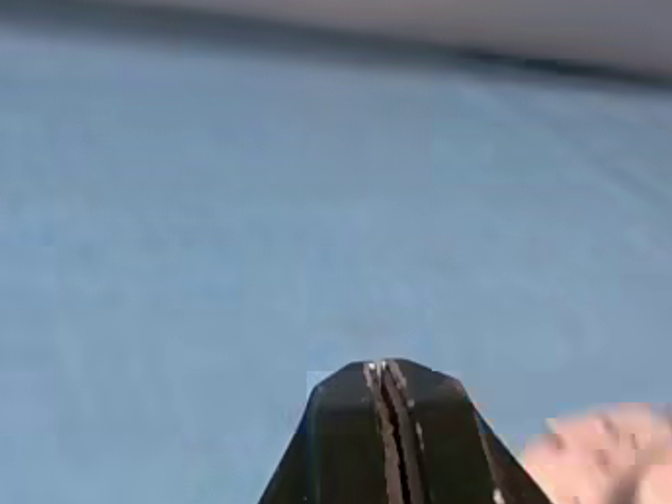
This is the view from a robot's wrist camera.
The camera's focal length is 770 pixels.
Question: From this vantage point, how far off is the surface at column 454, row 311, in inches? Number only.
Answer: 13.0

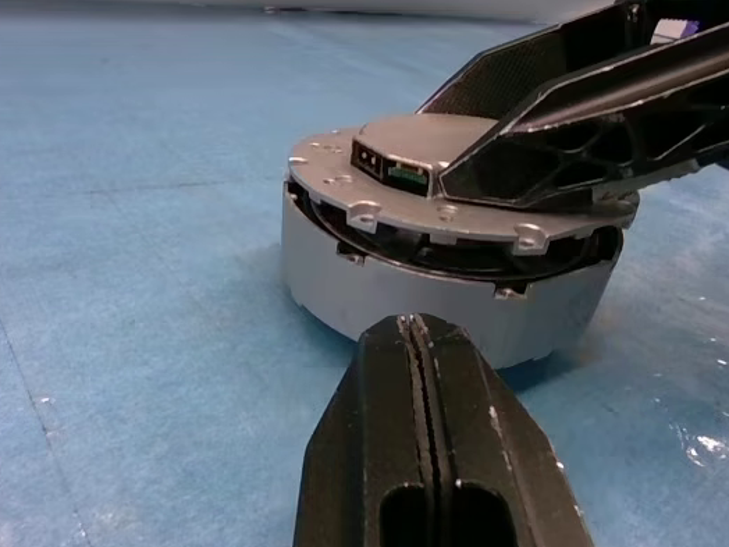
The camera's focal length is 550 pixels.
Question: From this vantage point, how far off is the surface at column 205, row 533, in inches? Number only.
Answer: 3.9

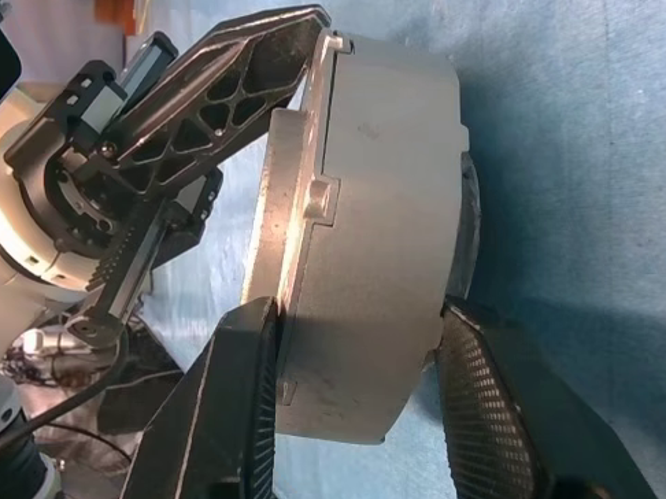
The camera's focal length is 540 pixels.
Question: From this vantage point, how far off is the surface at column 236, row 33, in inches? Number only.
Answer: 4.9

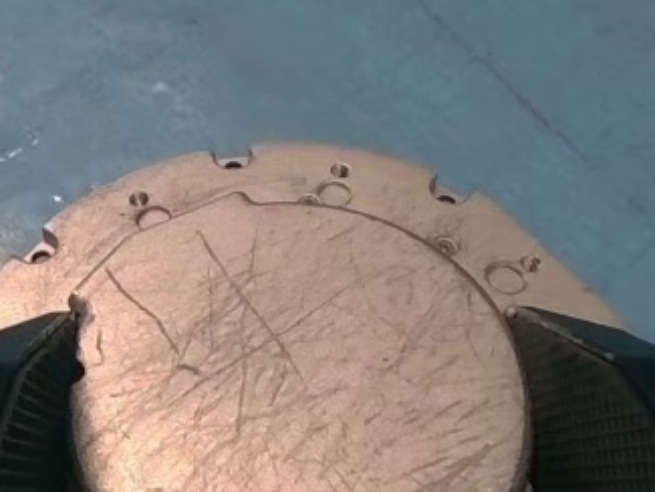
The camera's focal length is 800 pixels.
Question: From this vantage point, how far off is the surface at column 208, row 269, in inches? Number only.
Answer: 4.2

